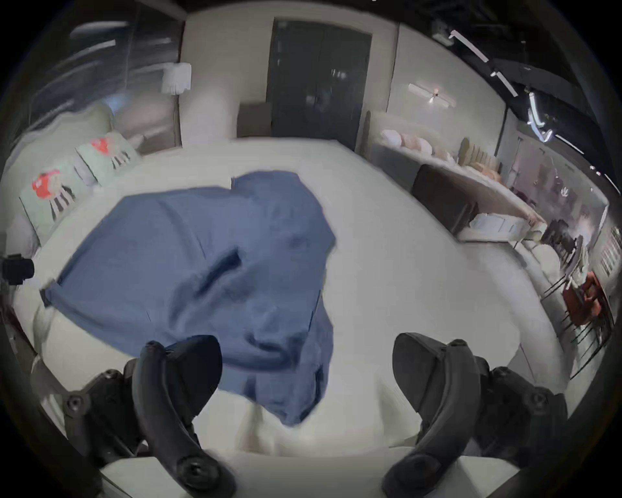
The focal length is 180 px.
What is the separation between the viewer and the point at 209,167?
60.8 cm

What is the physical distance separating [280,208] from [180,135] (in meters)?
2.953

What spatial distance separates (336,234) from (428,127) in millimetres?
3719

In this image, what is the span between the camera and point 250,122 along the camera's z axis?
5.124 feet

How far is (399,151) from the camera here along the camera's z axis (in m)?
1.789

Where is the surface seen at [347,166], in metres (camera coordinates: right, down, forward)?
(0.154, -0.355, 0.719)

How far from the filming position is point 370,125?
7.496 feet

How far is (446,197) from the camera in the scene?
3.851 ft

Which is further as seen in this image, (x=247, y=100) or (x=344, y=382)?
(x=247, y=100)

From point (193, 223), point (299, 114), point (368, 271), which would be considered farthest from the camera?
point (299, 114)

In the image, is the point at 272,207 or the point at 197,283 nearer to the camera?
the point at 197,283

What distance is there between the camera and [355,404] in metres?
0.137

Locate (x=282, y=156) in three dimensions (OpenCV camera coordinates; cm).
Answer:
(-13.2, -42.4, 75.9)

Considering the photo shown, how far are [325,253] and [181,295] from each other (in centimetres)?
21.7

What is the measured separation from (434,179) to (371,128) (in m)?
1.596

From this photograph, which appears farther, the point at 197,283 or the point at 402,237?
the point at 402,237

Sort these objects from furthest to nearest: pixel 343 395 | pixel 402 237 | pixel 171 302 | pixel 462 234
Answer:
1. pixel 462 234
2. pixel 402 237
3. pixel 171 302
4. pixel 343 395

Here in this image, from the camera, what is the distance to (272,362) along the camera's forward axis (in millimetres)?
163

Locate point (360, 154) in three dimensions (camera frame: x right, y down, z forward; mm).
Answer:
(822, -1612, 2763)

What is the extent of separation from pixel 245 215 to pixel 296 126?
2745mm

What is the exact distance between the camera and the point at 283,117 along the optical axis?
2.266 metres

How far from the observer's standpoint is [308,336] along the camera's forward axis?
189 millimetres

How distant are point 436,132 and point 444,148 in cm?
32.9
